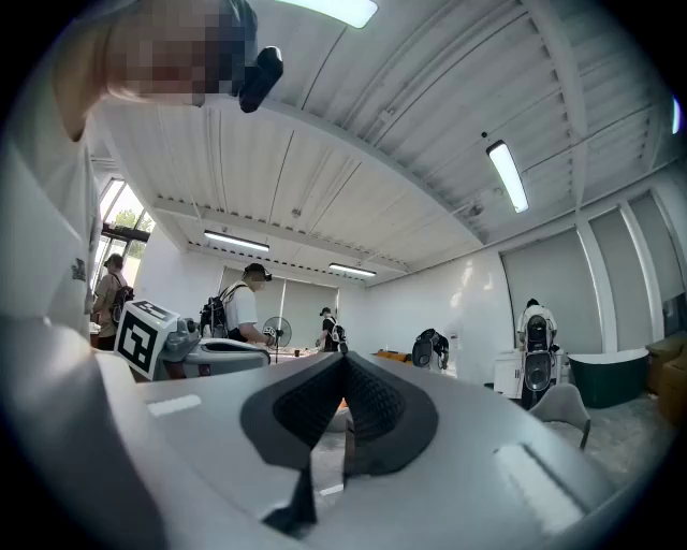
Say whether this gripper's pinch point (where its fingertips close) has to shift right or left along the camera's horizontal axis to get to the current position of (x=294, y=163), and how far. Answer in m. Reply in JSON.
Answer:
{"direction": "left", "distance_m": 0.521}

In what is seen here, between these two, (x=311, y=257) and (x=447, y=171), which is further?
(x=311, y=257)

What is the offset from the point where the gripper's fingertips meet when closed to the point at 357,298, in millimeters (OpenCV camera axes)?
(427, 770, 5106)

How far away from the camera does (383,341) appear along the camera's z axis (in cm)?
434.8

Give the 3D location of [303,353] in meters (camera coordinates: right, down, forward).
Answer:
(-1.172, 2.276, 4.194)

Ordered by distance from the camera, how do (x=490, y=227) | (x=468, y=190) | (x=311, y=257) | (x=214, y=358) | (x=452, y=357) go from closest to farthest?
(x=214, y=358), (x=468, y=190), (x=490, y=227), (x=452, y=357), (x=311, y=257)

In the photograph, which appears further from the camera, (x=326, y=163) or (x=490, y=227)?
(x=490, y=227)

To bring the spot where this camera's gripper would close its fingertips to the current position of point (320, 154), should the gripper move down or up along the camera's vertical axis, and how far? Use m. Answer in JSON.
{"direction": "up", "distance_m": 1.217}

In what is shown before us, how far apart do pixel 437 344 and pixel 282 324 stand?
358.5cm

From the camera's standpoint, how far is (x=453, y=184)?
5.041 ft

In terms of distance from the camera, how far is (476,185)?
4.826 feet

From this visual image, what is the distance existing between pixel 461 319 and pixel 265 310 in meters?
4.612

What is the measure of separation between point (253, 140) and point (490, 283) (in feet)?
12.870

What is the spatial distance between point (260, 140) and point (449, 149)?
1792 millimetres

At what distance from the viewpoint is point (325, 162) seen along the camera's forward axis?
1.467 m

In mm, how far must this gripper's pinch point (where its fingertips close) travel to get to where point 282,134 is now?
1762

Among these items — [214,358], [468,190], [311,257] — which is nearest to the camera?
[214,358]

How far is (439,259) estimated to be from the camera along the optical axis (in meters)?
3.182

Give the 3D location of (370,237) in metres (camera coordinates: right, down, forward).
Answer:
(0.467, -0.632, 2.876)

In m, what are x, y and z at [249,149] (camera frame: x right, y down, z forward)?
(-0.962, -1.240, 1.262)

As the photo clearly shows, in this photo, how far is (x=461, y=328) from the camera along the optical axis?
8.651 feet

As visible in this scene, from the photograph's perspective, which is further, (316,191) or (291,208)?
(291,208)

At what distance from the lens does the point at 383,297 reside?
184.62 inches

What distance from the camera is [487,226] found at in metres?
2.128

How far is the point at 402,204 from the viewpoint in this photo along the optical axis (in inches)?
78.56

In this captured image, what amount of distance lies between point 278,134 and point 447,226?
257.6cm

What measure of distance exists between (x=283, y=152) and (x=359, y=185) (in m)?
0.891
